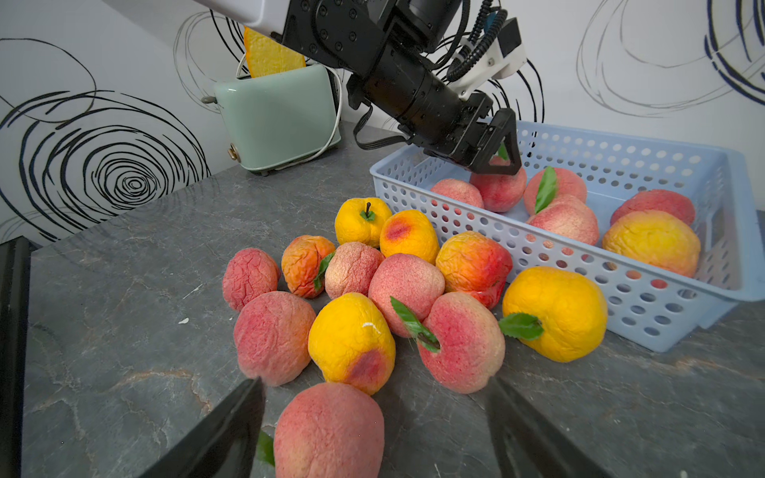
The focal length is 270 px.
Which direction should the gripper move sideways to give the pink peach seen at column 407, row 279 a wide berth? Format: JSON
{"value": "left"}
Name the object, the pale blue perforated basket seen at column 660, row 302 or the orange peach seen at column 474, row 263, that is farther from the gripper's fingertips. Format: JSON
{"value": "pale blue perforated basket"}
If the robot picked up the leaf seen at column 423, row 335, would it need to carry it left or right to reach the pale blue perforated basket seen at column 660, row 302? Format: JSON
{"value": "right"}
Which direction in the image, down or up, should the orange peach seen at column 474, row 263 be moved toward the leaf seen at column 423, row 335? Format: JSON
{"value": "down"}
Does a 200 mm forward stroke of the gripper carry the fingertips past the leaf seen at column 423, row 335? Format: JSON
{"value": true}
